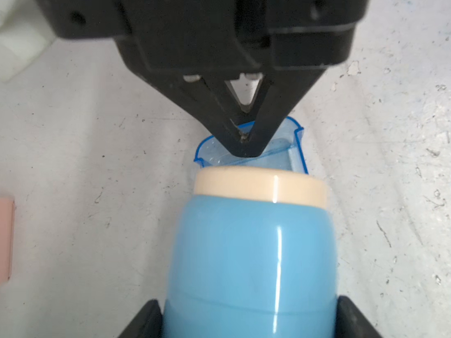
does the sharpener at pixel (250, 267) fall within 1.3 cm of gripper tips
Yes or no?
No.

